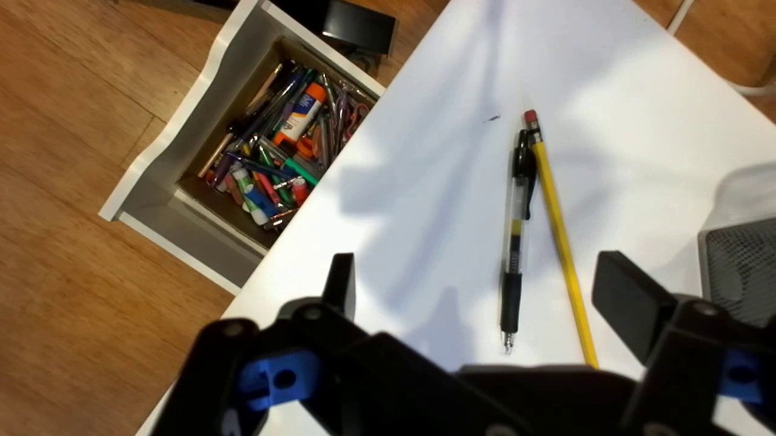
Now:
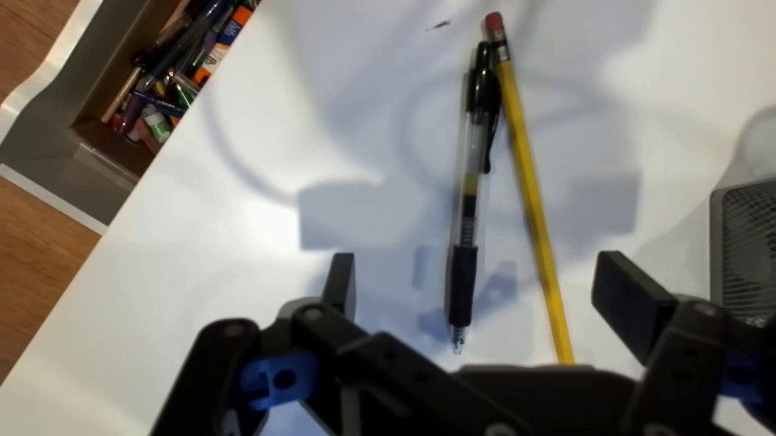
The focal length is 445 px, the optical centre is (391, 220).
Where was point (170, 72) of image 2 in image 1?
[254, 136]
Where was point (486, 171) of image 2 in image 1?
[527, 218]
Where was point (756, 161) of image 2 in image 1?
[731, 209]
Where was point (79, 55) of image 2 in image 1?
[189, 125]
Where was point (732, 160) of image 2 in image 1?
[712, 209]
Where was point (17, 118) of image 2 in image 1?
[140, 177]
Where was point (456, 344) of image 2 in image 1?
[506, 347]
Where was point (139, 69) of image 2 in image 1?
[231, 134]
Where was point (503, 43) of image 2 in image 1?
[537, 130]
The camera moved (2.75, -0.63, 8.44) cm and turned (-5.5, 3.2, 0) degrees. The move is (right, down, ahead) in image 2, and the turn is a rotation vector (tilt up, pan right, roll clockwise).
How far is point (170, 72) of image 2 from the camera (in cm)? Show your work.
Same point in image 1: (254, 136)
Lens distortion: small
With the camera's turn undone = (254, 136) rotated by (5.5, -3.2, 0) degrees = (223, 89)
Shift in x = 223 − 170 = 53 px
Pixels from centre = 223 − 391 = -168 px
Depth = (focal length × move right − pixels from centre × move ahead) ÷ shift = (445 × 2.75 − (-168) × 8.44) ÷ 53 = (1223.75 − (-1417.92)) ÷ 53 = 2641.67 ÷ 53 = 49.8 cm
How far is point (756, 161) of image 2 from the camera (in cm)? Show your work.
Same point in image 1: (731, 209)
Lens distortion: small
With the camera's turn undone = (731, 209) rotated by (5.5, -3.2, 0) degrees = (695, 167)
Shift in x = 695 − 756 = -61 px
Pixels from centre = 695 − 391 = 304 px
Depth = (focal length × move right − pixels from centre × move ahead) ÷ shift = (445 × 2.75 − 304 × 8.44) ÷ (-61) = (1223.75 − 2565.76) ÷ (-61) = -1342.01 ÷ (-61) = 22.0 cm
